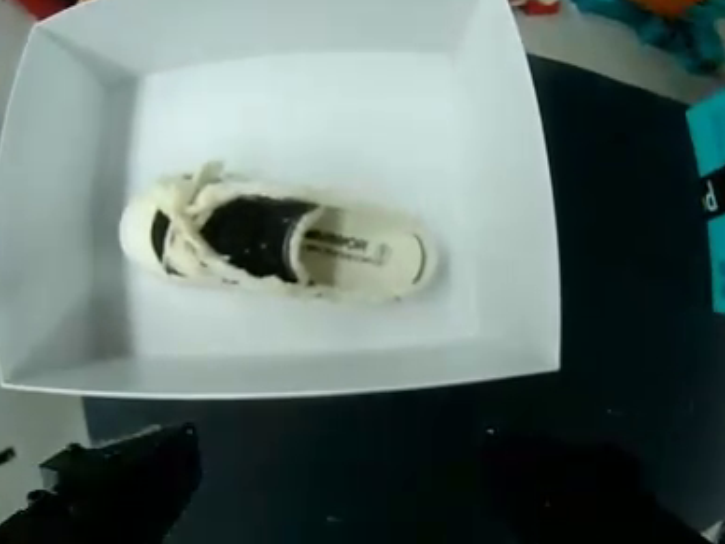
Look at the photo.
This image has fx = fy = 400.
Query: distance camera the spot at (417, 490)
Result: 0.341 m
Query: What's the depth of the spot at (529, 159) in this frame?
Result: 0.234 m
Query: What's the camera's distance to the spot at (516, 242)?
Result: 0.266 m
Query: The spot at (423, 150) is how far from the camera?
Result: 0.352 m
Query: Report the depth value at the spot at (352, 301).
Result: 0.291 m
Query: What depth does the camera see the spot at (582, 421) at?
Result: 0.357 m
